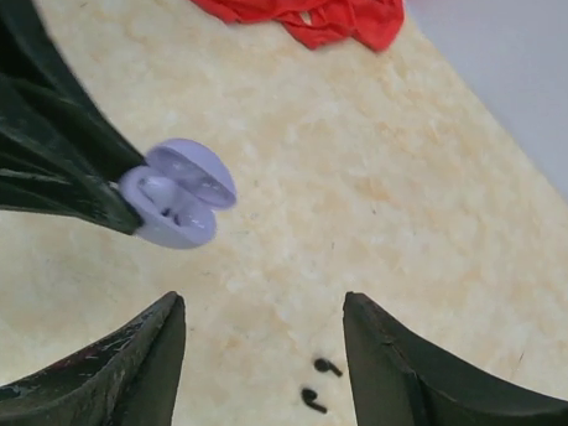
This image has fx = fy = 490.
**Estimate the distance between the camera and the spot at pixel (x=349, y=206). Answer in mm.**
Measured from the camera, the spot at pixel (x=349, y=206) is 551mm away.

**Give the depth of the spot at pixel (x=464, y=13) relative to the camera. Answer in mm.**
The spot at pixel (x=464, y=13) sits 651mm from the camera.

**From the camera, how far is the spot at pixel (x=168, y=175)? Answer in mm.**
Relative to the camera, the spot at pixel (x=168, y=175) sits at a depth of 218mm.

**Depth of the spot at pixel (x=223, y=389) from the viewer? Answer in mm.**
The spot at pixel (x=223, y=389) lies at roughly 433mm from the camera.

**The spot at pixel (x=462, y=171) closer than the spot at pixel (x=77, y=412)?**
No.

